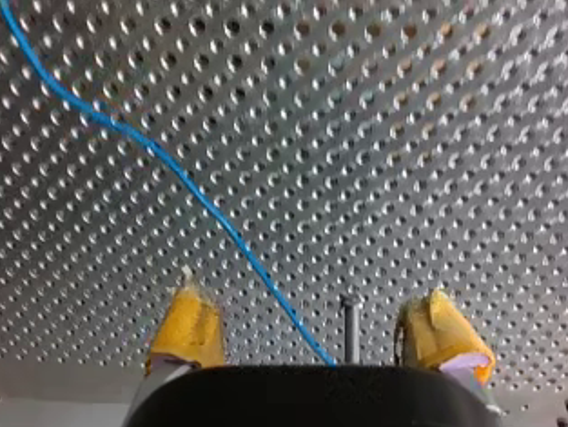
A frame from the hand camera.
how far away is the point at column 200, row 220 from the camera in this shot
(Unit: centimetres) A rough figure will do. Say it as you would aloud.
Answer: forty-one centimetres
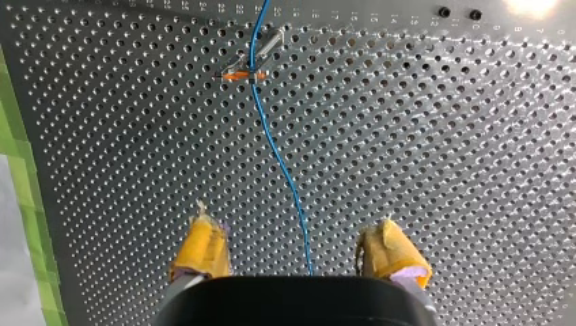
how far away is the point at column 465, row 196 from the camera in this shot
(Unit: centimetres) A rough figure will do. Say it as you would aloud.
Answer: fifty centimetres
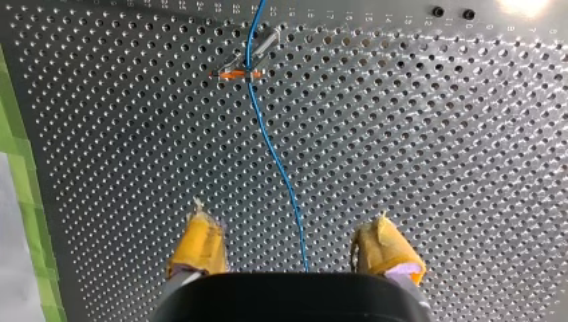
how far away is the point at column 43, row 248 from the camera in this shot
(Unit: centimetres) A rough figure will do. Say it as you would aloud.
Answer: sixty-five centimetres
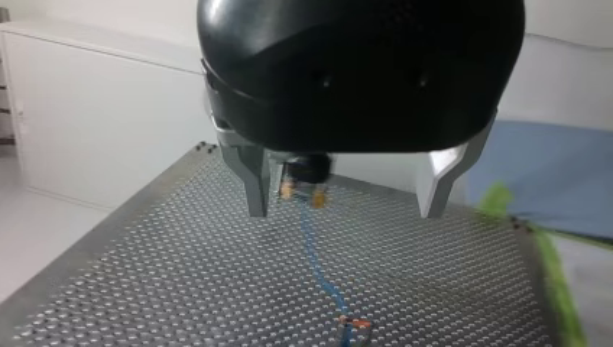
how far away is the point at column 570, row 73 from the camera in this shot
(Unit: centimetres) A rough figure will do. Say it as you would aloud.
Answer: one hundred nineteen centimetres
